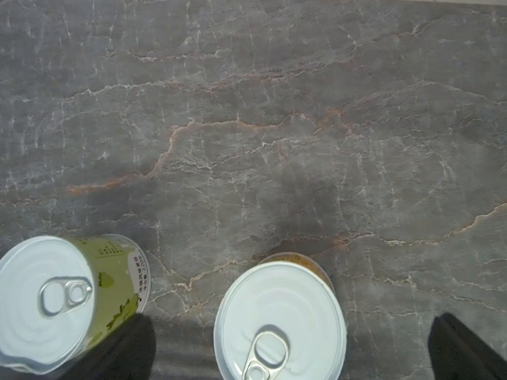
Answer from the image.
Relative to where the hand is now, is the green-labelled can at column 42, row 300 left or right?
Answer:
left
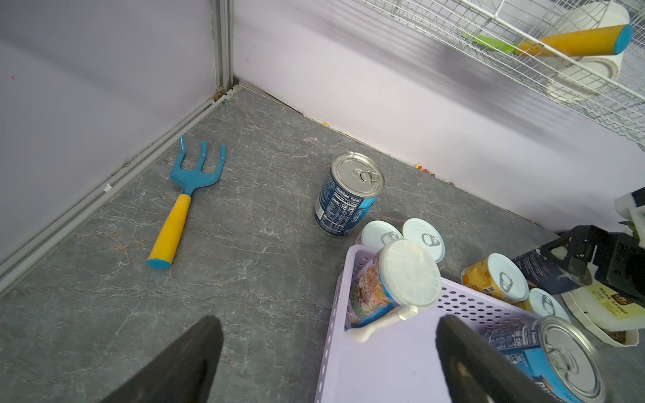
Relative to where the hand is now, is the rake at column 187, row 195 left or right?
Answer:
left
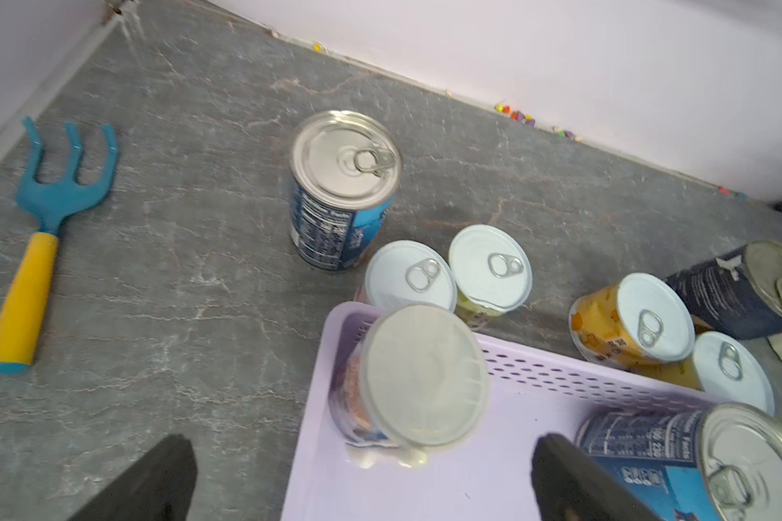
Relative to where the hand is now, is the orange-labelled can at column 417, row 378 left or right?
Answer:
right
